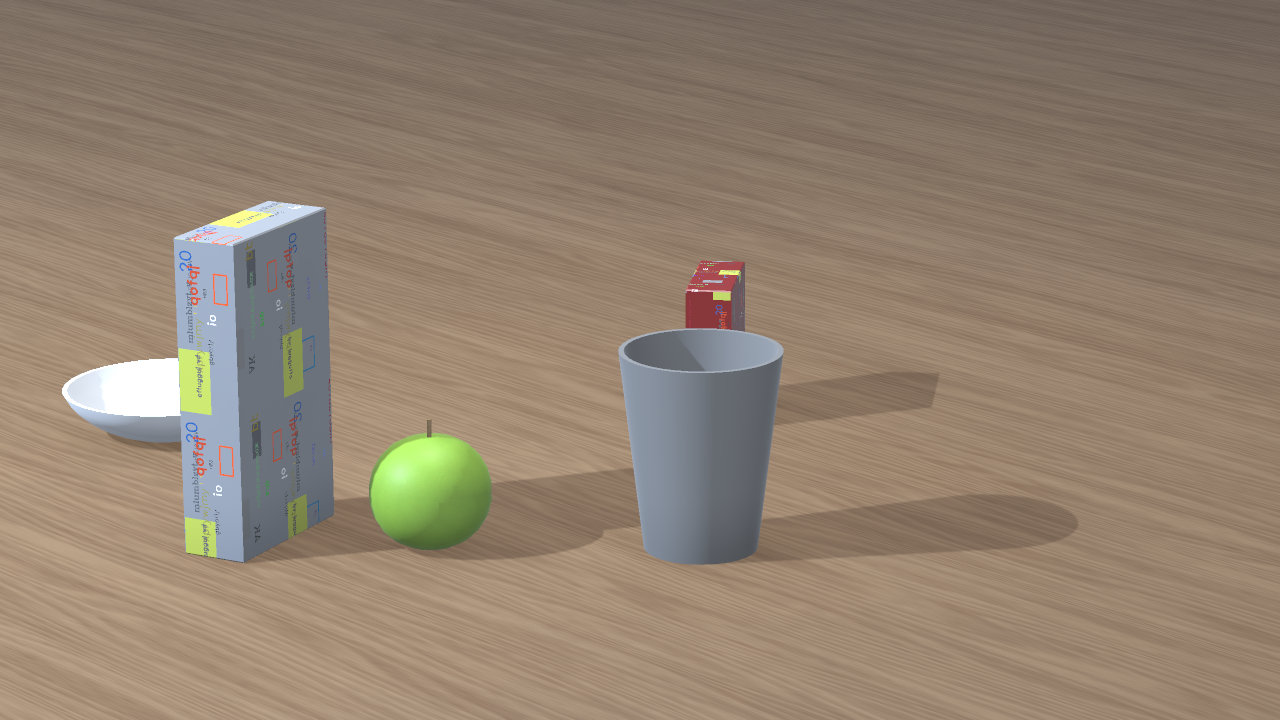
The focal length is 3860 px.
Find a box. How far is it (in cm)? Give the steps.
Position in the image: (254, 379)
Edges: (249, 208), (258, 554)
Apparent span = √((258 - 249)² + (554 - 208)²) = 346 px
Real span ≈ 19.2 cm
Depth = focal length × real span / apparent span = 3860 × 19.2 / 346 = 214.2 cm
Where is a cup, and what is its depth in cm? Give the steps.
Position in the image: (700, 439)
Edges: (701, 328), (701, 564)
Apparent span = 564 - 328 = 236 px
Real span ≈ 13.7 cm
Depth = focal length × real span / apparent span = 3860 × 13.7 / 236 = 224.1 cm
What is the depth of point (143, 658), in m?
1.984
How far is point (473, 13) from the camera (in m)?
3.688
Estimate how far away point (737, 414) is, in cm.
209.3
